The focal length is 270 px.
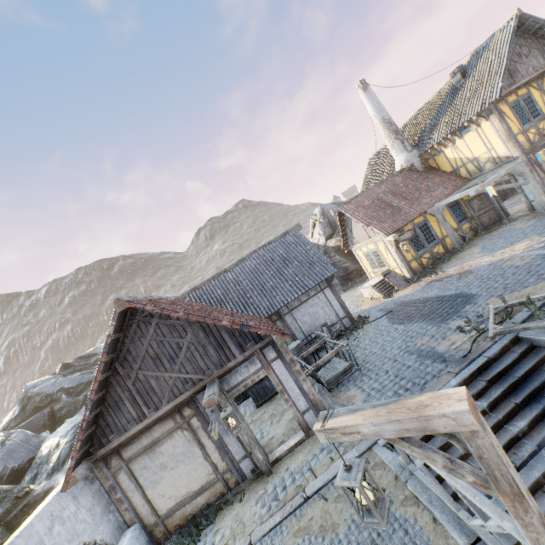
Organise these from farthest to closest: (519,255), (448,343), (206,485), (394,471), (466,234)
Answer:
(466,234)
(519,255)
(448,343)
(206,485)
(394,471)

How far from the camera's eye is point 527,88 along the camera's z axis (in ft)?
44.6

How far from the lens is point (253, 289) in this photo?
1359cm

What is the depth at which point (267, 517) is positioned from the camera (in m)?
6.13

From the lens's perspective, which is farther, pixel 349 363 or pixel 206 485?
pixel 349 363

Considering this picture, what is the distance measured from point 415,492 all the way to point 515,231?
13901mm

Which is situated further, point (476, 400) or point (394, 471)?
point (476, 400)

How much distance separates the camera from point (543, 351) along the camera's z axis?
6438mm

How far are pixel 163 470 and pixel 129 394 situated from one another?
2.25m

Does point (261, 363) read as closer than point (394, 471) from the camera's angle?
No

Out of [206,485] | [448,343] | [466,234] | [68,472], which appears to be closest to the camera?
[68,472]

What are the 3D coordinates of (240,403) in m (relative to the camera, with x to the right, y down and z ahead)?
(-1.53, 6.27, 13.07)

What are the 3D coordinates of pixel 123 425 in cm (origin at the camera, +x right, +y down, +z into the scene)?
(-380, 388, 692)

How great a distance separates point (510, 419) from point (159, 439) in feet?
27.2

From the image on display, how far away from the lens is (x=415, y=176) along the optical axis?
1728cm

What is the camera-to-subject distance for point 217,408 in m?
7.57

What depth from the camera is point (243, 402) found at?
13.1 meters

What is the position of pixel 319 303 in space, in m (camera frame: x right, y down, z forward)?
(2.40, 1.58, 13.81)

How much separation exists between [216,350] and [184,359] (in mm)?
874

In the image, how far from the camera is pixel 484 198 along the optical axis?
1548 centimetres

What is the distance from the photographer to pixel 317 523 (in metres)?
5.33

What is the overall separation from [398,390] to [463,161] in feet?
48.1

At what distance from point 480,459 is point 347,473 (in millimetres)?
1211
